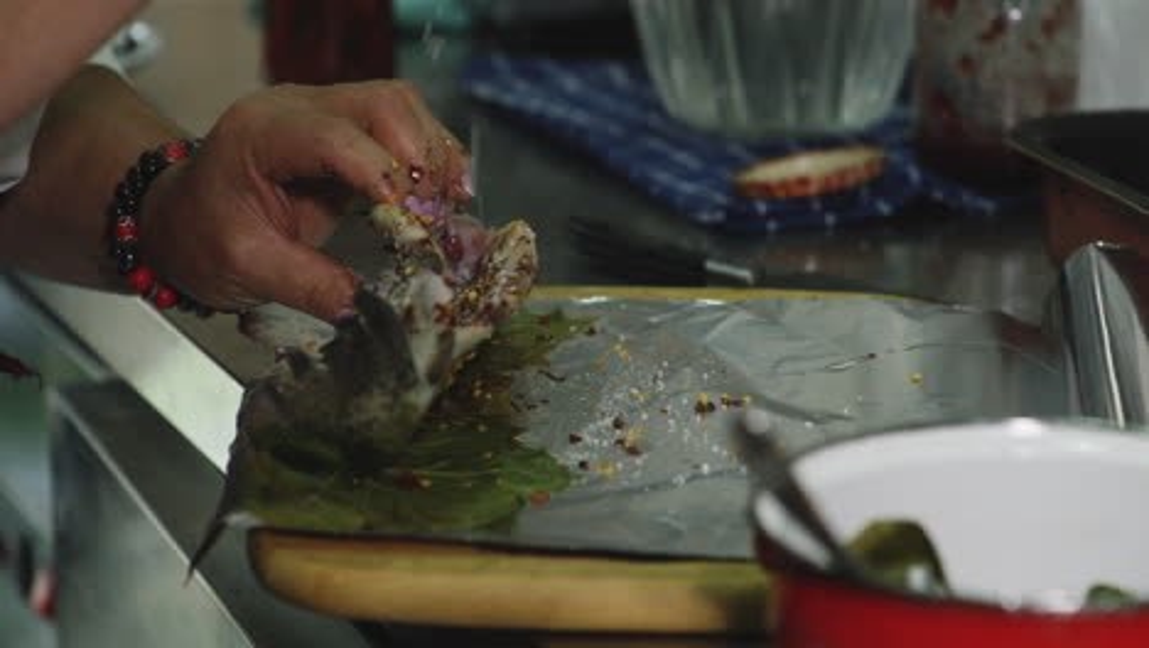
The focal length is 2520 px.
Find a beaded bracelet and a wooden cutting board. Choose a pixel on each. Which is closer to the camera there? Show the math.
Beaded bracelet: at (131, 227), depth ≈ 127.6 cm
Wooden cutting board: at (524, 573), depth ≈ 94.3 cm
Depths: 94.3 < 127.6
Closer: wooden cutting board
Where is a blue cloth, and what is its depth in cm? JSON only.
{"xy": [700, 158], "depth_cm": 161.4}
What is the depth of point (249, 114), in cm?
117.0
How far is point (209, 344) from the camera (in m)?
1.290
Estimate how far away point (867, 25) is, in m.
1.585
